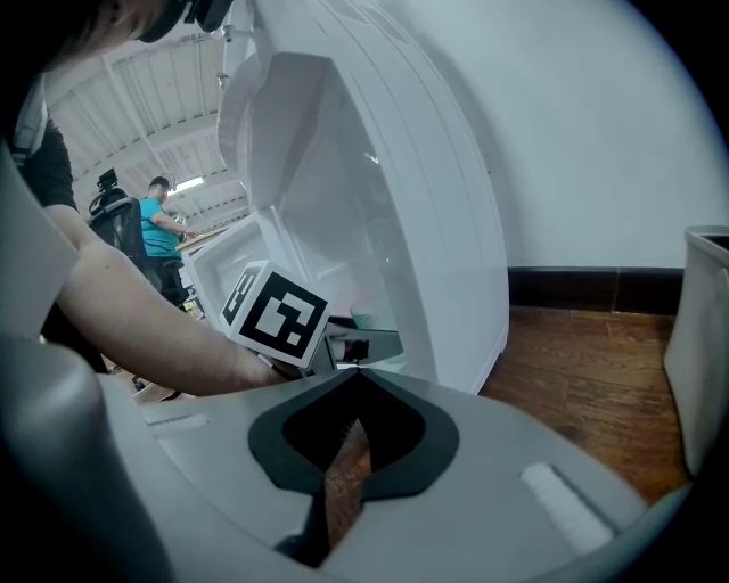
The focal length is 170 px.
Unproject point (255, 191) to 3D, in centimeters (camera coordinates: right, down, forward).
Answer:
(-17.1, -15.1, 23.2)

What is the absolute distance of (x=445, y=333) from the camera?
133mm

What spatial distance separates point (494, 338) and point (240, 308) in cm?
32.8

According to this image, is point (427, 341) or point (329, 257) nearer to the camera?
point (427, 341)

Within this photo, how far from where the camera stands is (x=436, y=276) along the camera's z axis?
121 mm

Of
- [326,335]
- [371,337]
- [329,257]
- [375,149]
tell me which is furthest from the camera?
[329,257]

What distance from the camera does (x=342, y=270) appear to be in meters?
0.359

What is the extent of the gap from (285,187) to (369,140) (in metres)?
0.208

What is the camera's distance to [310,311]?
0.435 feet

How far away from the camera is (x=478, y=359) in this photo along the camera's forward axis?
0.629 ft

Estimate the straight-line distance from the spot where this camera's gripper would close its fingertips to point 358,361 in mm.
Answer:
72

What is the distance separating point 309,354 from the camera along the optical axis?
0.420 feet

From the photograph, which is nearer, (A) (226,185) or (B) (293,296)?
(B) (293,296)

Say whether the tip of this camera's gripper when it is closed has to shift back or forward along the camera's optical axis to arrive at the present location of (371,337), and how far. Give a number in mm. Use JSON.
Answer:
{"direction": "forward", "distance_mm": 72}

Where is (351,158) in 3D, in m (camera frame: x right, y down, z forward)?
(-0.007, -0.086, 0.101)

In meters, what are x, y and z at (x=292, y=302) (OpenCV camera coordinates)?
(-0.053, 0.013, 0.125)

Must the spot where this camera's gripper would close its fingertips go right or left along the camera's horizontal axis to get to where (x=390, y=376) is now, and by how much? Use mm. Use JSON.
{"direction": "right", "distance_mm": 23}

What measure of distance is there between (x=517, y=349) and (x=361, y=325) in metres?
0.311

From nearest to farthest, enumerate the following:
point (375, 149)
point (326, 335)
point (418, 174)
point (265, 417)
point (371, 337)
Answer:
1. point (265, 417)
2. point (375, 149)
3. point (418, 174)
4. point (326, 335)
5. point (371, 337)

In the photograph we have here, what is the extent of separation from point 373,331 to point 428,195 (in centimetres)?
14.0

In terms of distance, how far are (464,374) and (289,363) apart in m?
0.182

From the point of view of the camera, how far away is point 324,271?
1.115 feet

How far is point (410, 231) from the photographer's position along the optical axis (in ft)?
0.335

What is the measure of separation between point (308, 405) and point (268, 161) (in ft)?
0.827

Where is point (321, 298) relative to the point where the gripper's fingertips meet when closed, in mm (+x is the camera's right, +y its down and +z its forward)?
(-26, -42, 33)

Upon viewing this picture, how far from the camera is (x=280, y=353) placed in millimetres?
116

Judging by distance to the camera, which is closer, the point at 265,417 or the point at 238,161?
the point at 265,417
